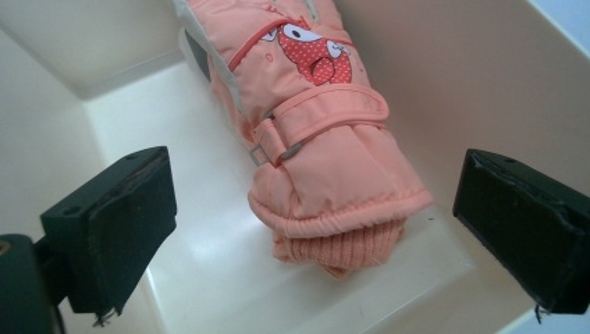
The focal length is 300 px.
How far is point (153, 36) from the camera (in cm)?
24.4
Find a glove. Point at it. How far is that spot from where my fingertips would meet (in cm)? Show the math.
Where the fingertips would meet: at (322, 172), depth ≈ 11.2 cm
Glove: at (327, 139), depth ≈ 13.9 cm
Ahead = object depth − fingertip depth = 13.9 − 11.2 = 2.7 cm
Right of the fingertips ≈ 0.5 cm
Down from the fingertips ≈ -1.5 cm
Distance = √(ahead² + right² + down²) = √(2.7² + 0.5² + (-1.5)²) = 3.1 cm
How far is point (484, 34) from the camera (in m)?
0.132
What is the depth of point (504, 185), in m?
0.073
